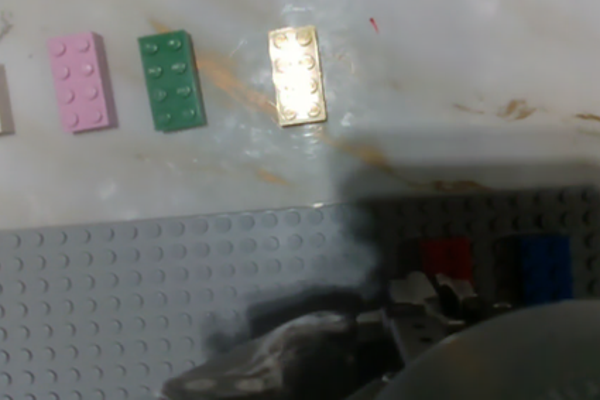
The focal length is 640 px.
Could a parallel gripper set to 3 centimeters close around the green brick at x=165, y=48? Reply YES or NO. YES
